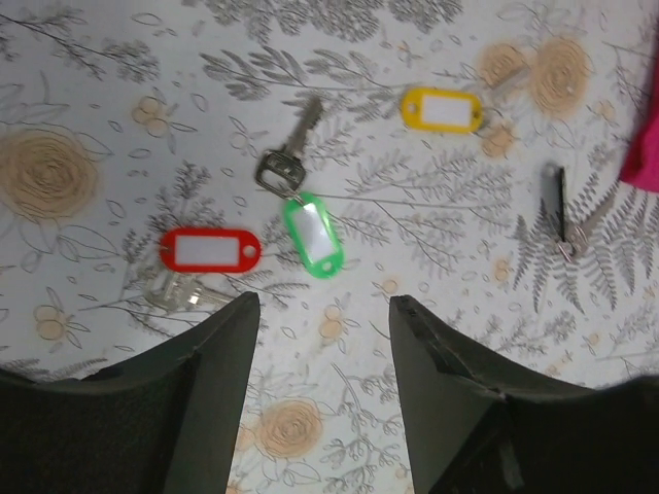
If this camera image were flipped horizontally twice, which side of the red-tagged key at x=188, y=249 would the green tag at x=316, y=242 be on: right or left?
right
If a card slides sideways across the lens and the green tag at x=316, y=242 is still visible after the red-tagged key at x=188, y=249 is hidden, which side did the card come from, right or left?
left
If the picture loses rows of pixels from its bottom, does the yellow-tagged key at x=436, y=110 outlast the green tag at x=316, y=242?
yes
